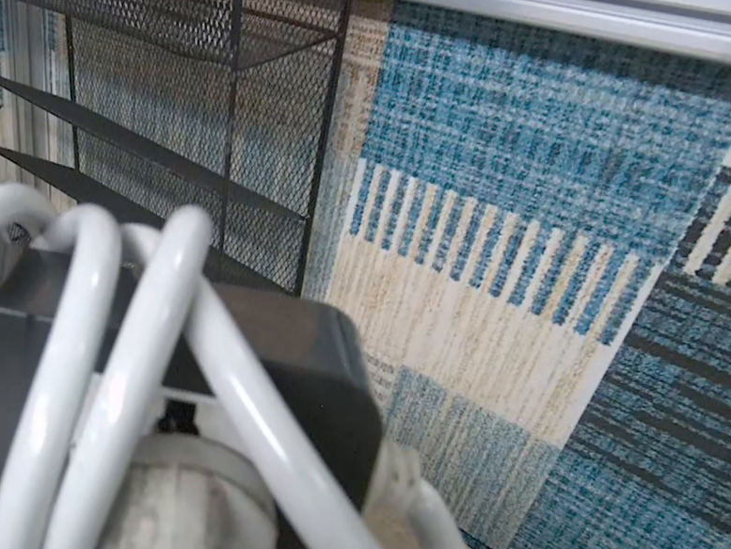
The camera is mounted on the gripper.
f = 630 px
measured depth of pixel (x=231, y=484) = 84 millimeters
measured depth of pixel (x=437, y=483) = 598 millimeters
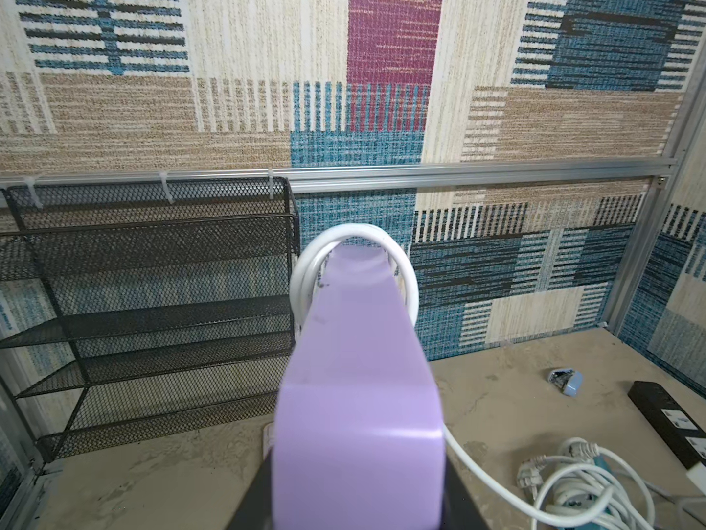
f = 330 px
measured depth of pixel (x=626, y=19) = 516 millimeters
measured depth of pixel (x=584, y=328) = 812 millimeters
